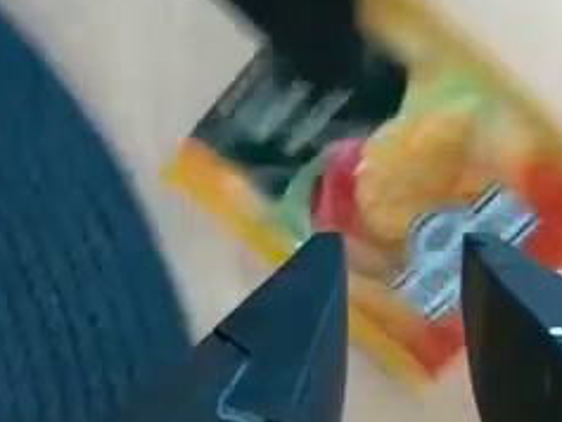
point (245, 126) depth estimate:
181 millimetres.
extra camera distance point (529, 46) compared to point (278, 55):
40 millimetres.
distant one of the orange-red tea sachet located at (406, 205), point (532, 401):
The orange-red tea sachet located at (406, 205).
point (221, 309) depth from viewpoint:
178 millimetres.
